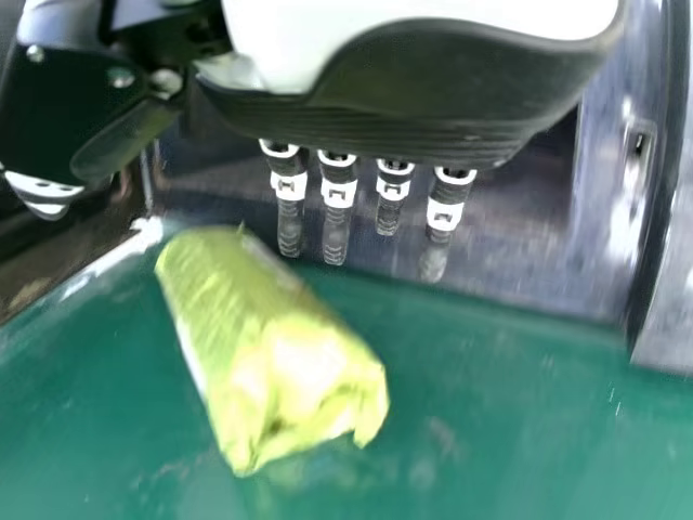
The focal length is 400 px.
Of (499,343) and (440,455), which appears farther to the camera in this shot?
(499,343)

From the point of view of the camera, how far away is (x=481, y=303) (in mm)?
206

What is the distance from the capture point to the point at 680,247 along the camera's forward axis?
11.9 centimetres

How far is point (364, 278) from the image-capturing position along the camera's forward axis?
23.5 cm

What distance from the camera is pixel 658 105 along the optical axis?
0.128 meters

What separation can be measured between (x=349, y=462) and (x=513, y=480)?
57mm

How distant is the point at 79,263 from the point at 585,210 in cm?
30.7

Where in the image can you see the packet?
(271, 340)

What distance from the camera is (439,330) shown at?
0.625ft

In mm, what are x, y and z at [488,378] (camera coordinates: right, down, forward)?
(55, 62, 159)

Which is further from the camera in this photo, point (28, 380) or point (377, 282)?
point (377, 282)

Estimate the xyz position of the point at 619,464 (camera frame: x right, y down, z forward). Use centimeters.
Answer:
(9.4, 8.3, 10.8)

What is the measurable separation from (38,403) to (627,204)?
279mm

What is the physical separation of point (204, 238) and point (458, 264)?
129mm

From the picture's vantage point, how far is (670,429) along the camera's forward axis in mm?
116

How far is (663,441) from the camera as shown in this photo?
11.2 cm

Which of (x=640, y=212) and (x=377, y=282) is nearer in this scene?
(x=640, y=212)

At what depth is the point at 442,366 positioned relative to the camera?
168 mm
